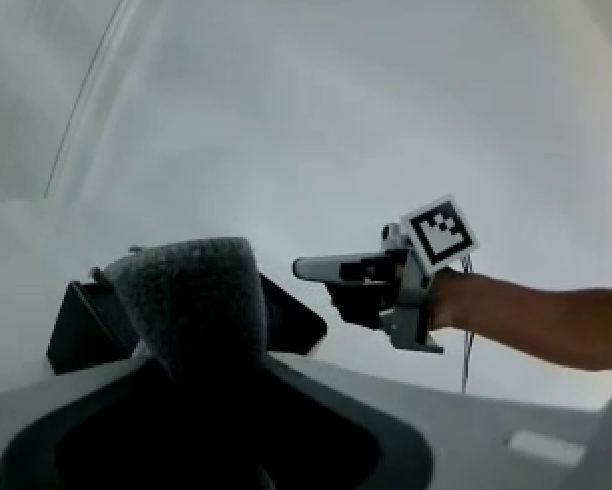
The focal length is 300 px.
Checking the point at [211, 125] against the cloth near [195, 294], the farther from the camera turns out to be the point at [211, 125].
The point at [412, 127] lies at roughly 0.762 meters from the camera.
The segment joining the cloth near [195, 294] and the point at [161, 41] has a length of 0.738 meters.
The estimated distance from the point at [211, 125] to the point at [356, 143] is 0.352 meters.
